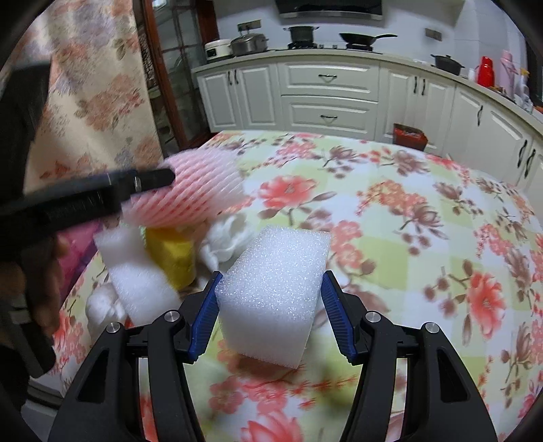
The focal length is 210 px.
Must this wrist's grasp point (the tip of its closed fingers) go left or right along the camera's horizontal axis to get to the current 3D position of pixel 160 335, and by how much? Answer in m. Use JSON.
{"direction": "left", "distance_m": 0.042}

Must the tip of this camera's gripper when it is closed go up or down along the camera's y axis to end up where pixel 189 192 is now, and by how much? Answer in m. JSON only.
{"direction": "up", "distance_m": 0.063}

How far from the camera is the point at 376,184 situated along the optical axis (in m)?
0.262

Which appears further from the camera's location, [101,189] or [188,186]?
[188,186]

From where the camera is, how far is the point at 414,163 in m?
0.294

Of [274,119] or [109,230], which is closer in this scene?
[109,230]

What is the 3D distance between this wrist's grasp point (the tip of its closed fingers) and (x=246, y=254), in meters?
0.025

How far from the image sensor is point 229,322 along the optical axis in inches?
4.16

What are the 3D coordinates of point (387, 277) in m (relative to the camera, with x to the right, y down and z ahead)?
(0.107, 0.050, 0.170)

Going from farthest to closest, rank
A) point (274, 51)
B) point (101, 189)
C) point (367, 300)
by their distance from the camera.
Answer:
point (274, 51)
point (367, 300)
point (101, 189)

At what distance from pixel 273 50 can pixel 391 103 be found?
109.8 centimetres

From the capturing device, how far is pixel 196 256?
183mm

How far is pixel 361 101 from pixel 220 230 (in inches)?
58.96

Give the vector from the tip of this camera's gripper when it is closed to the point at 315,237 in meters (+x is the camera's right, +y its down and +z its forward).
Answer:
(0.029, -0.028, 0.018)

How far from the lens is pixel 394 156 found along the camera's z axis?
310 mm

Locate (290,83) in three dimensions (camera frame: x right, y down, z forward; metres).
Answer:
(0.130, -1.034, 1.285)

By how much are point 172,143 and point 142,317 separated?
2.082 m

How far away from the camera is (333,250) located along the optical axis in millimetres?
200

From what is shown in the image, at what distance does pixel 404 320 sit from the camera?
0.459 feet

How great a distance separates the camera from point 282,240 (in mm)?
143

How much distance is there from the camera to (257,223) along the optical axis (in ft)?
0.789

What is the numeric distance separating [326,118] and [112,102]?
4.618 ft

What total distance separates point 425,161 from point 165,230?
1.357 ft

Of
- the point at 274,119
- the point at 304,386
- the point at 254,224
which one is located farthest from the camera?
the point at 274,119

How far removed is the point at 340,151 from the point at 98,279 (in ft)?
1.419

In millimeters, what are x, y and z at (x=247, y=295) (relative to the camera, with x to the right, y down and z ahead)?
(-13, 35, 99)
